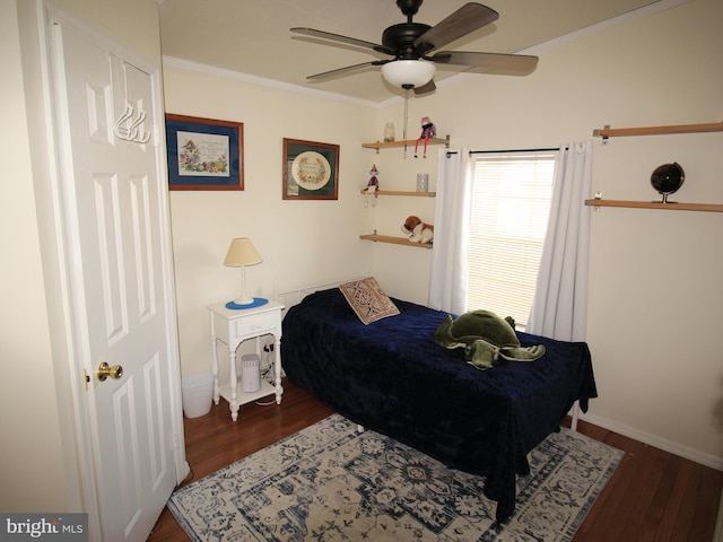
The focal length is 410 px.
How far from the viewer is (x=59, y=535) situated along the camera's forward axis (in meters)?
1.33

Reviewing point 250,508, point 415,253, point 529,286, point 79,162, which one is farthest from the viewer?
point 415,253

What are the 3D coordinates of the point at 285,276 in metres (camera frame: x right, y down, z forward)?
(-0.67, 0.04, 3.58)

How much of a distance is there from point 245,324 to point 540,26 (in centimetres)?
270

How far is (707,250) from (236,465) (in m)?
3.03

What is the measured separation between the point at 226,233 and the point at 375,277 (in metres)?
1.70

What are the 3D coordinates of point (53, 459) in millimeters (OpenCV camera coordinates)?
(-982, 600, 1297)

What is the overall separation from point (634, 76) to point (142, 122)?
2.77m

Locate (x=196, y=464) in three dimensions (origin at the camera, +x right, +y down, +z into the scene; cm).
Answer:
(-99, 116, 243)

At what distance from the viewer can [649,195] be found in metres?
2.51

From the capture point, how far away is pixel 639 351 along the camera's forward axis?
267 centimetres

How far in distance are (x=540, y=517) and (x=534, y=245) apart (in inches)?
70.3

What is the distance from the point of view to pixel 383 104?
393cm

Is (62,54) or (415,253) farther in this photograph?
(415,253)

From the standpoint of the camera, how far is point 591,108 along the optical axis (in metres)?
2.67

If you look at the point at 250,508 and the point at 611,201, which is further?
the point at 611,201

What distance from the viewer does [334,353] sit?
2.94 meters

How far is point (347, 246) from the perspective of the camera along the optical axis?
401 centimetres

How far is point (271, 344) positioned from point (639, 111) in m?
3.15

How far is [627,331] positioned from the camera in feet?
8.84

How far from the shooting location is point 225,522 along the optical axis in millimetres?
2010

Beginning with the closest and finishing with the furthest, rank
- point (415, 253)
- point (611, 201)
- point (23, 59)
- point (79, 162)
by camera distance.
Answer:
1. point (23, 59)
2. point (79, 162)
3. point (611, 201)
4. point (415, 253)

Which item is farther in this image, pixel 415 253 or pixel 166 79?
pixel 415 253
